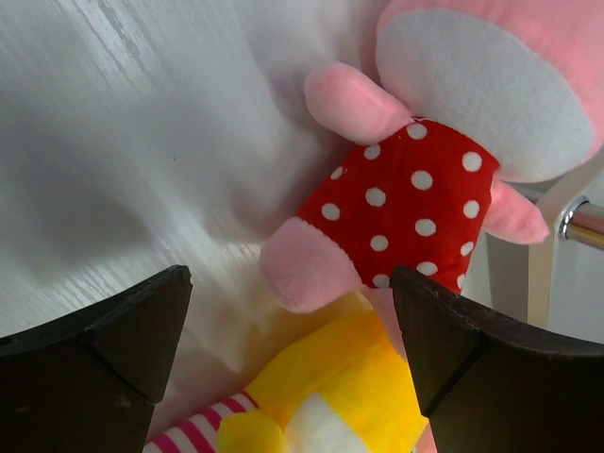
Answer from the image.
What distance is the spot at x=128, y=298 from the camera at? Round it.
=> 0.10 meters
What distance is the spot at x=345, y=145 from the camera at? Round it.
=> 0.19 meters
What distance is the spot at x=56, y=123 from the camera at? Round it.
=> 0.12 meters
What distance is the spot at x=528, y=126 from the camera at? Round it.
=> 0.14 meters
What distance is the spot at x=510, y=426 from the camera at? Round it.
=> 0.07 meters
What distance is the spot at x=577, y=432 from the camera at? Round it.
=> 0.05 meters
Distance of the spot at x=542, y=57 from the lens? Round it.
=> 0.12 meters
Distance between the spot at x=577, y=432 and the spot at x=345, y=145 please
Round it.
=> 0.16 meters
